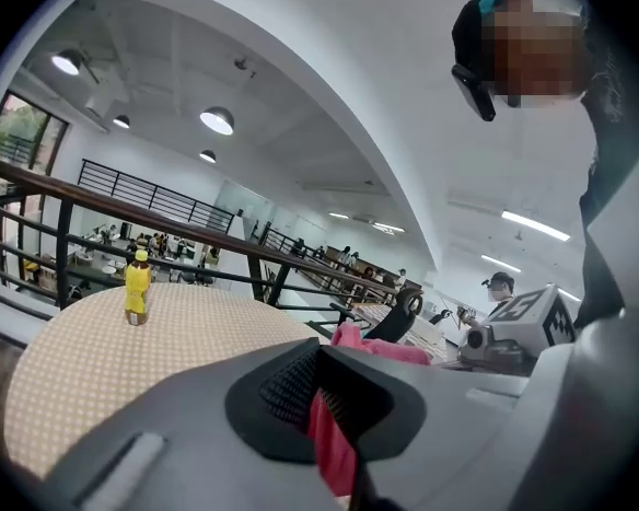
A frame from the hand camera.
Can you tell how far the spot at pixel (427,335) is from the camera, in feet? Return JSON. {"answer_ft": 4.6}
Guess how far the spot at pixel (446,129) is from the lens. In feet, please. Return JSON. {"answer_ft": 6.7}
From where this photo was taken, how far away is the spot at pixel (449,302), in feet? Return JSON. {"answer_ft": 17.3}
